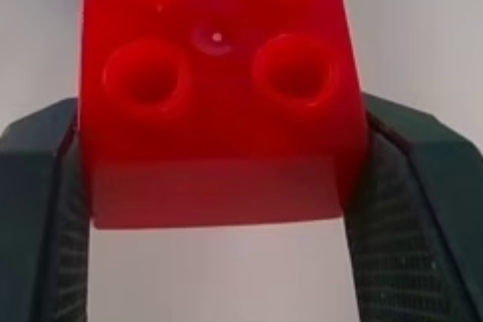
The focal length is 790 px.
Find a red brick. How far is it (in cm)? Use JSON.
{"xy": [220, 75], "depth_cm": 8.6}
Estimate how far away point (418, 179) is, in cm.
7.2
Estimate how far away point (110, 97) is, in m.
0.085
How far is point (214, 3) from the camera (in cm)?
9.2
